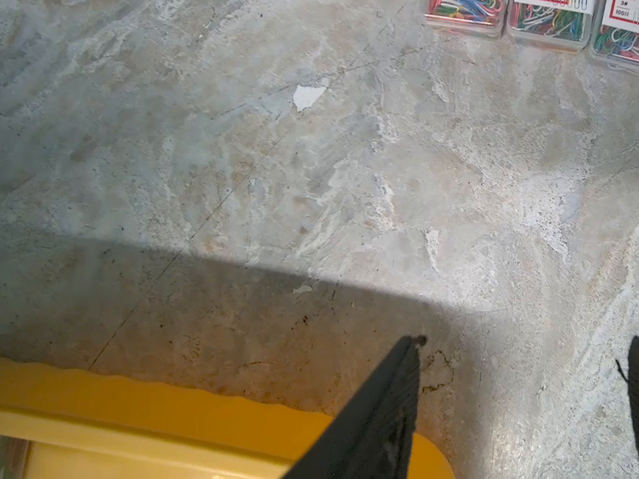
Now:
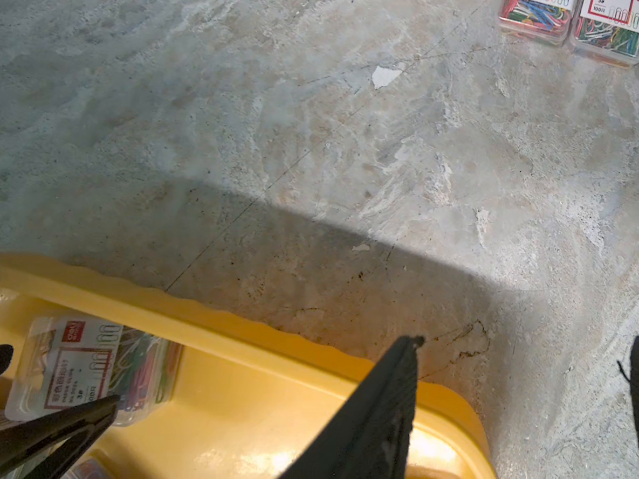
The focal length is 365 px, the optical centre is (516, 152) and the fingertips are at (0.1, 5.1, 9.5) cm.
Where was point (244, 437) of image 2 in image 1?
out of view
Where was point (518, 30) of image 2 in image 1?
[449, 26]
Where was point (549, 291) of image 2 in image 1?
[512, 308]
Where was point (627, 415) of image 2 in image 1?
[612, 426]
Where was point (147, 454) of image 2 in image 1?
out of view
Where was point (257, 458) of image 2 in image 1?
out of view
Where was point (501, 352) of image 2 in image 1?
[467, 381]
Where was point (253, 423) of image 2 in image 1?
out of view
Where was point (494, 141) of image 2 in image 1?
[436, 153]
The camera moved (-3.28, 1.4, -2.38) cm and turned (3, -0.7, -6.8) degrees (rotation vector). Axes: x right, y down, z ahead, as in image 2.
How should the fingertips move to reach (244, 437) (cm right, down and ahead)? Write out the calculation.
In image 1: out of view, so can't triangulate
Depth ≈ 21.4 cm
Right of the camera ≈ -16.1 cm
Down from the camera ≈ 15.6 cm
From the fingertips = (right, down, depth) - fingertips = (-16.1, 15.6, 21.4) - (0.1, 5.1, 9.5) = (-16.2, 10.5, 11.9) cm
Between the fingers? no
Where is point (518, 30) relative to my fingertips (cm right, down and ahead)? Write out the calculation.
In image 1: (449, 26)
Lens distortion: small
Corrected for the turn = (449, 26) rotated by (-3, 0.7, 6.8) degrees = (469, 41)
Parallax in x = 469 - 518 = -49 px
Pixels from centre = 469 - 516 = -47 px
Depth = (focal length * move right - pixels from centre * move ahead) / parallax = (365 * (-3.28) - (-47) * (-2.38)) / (-49) = (-1197.2 - 111.86) / (-49) = -1309.06 / (-49) = 26.7 cm
Right of the camera ≈ 0.1 cm
Down from the camera ≈ -8.4 cm
From the fingertips = (right, down, depth) - fingertips = (0.1, -8.4, 26.7) - (0.1, 5.1, 9.5) = (0.0, -13.5, 17.2) cm
Between the fingers? no
